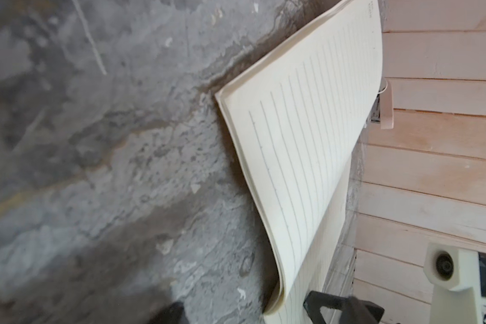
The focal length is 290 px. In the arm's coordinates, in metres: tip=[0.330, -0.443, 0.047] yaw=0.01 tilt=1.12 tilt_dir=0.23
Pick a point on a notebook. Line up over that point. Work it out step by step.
Notebook: at (296, 105)
Where the gripper would land: (198, 283)
Error right in the image ≈ 0.062 m
Error up in the image ≈ 0.055 m
Image right, in the arm's axes = (cos(yaw), sin(yaw)) = (cos(0.01), sin(0.01)) = (1.000, 0.010)
Image up, in the arm's axes = (-sin(yaw), cos(yaw)) = (-0.010, 1.000)
Move = error right × image right + error up × image up = 0.062 × (1.000, 0.010) + 0.055 × (-0.010, 1.000) = (0.061, 0.056) m
New position = tip + move = (0.330, -0.443) + (0.061, 0.056) = (0.391, -0.387) m
Distance to move = √(0.061² + 0.056²) = 0.083 m
Lined up before moving (within 0.02 m)? 0.083 ≥ 0.02, so no
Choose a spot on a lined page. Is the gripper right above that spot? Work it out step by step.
Lined page: at (288, 322)
Where the gripper would land: (198, 283)
Error right in the image ≈ 0.092 m
Error up in the image ≈ -0.099 m
Image right, in the arm's axes = (cos(yaw), sin(yaw)) = (cos(0.01), sin(0.01)) = (1.000, 0.010)
Image up, in the arm's axes = (-sin(yaw), cos(yaw)) = (-0.010, 1.000)
Move = error right × image right + error up × image up = 0.092 × (1.000, 0.010) + (-0.099) × (-0.010, 1.000) = (0.093, -0.098) m
New position = tip + move = (0.330, -0.443) + (0.093, -0.098) = (0.423, -0.541) m
Distance to move = √(0.093² + (-0.098)²) = 0.135 m
Lined up (within 0.02 m)? 0.135 ≥ 0.02, so no
